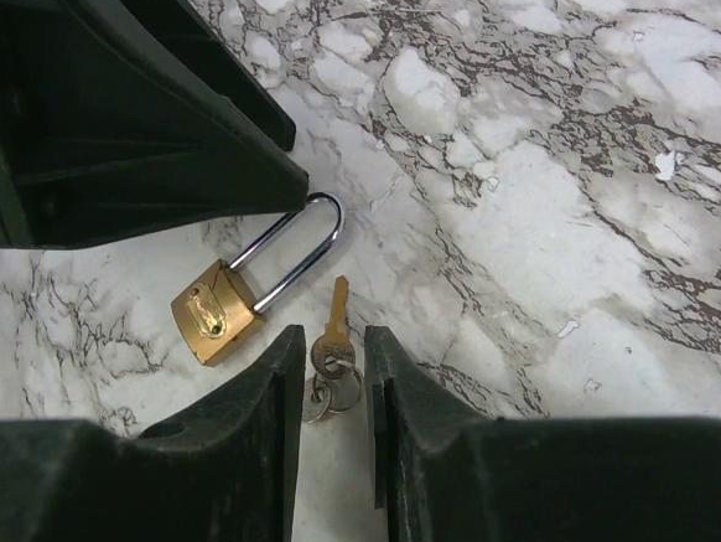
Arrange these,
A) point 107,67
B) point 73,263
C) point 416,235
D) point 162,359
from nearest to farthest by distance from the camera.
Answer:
point 107,67 < point 416,235 < point 162,359 < point 73,263

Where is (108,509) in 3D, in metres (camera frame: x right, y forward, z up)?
(-0.018, 0.035, -0.017)

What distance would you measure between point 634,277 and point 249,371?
0.111 metres

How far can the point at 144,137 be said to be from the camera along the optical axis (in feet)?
0.407

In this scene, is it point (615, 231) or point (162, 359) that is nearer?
point (615, 231)

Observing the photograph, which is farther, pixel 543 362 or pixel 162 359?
pixel 162 359

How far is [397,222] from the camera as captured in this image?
0.168 m

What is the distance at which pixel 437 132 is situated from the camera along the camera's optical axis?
0.172m

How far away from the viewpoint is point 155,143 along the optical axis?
0.126 meters

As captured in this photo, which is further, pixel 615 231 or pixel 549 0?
pixel 549 0

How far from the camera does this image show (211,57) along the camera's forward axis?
15.2cm

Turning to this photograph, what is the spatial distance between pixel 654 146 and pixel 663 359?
6.4 cm

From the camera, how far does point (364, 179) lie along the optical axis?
176mm

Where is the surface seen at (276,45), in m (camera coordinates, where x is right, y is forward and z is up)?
(-0.035, 0.206, 0.095)

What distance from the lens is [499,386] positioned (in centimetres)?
14.5

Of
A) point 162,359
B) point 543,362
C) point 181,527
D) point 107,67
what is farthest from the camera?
point 162,359

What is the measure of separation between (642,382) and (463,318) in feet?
0.170

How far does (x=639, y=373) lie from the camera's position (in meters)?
0.134

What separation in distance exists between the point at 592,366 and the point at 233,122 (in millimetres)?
120

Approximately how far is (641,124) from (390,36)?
95 mm

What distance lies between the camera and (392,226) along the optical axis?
16.8cm

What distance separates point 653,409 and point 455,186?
8.8cm

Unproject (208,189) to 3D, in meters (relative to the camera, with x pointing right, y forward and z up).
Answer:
(-0.044, 0.142, 0.024)
